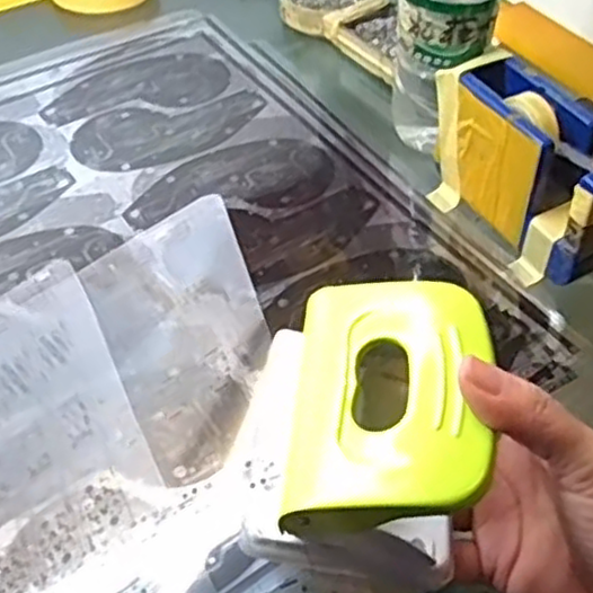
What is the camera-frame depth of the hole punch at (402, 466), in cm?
29.6
